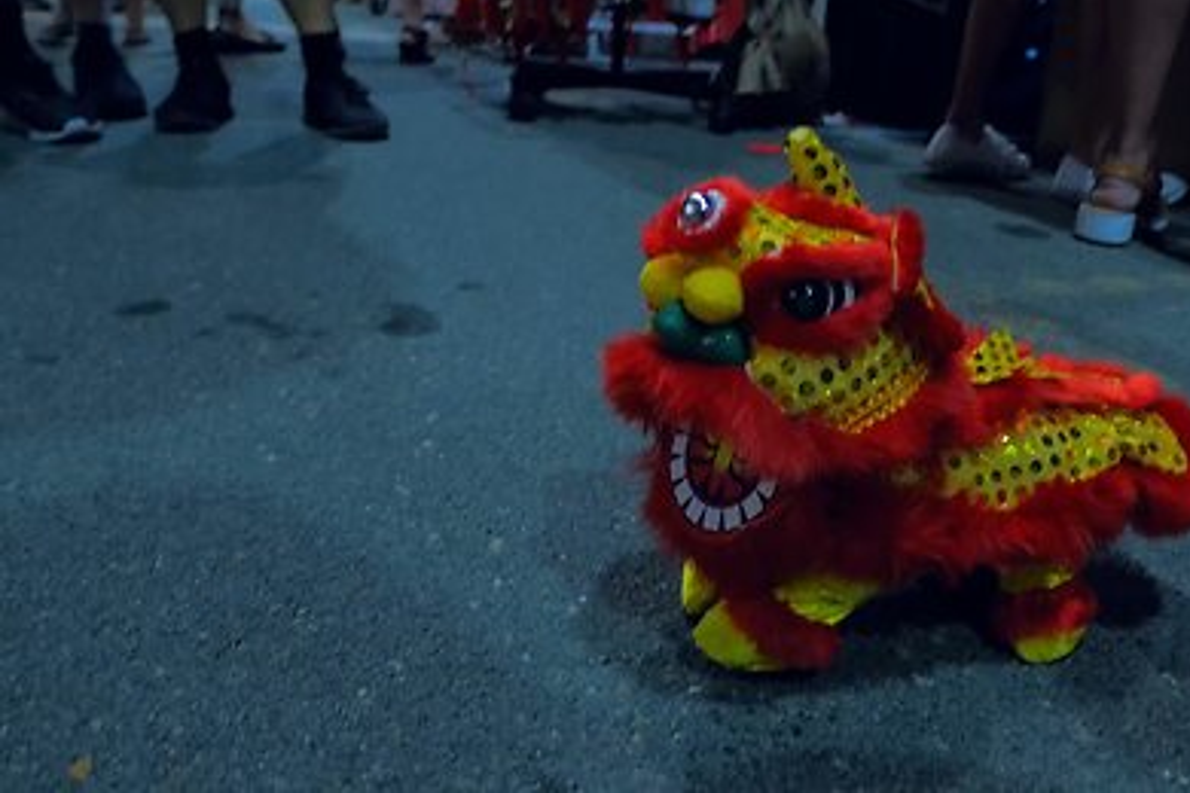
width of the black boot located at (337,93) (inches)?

4.2

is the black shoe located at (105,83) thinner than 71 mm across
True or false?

false

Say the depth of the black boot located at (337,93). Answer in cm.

293.1

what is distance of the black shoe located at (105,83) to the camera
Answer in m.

2.920

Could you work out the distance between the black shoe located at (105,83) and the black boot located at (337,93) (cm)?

42.0

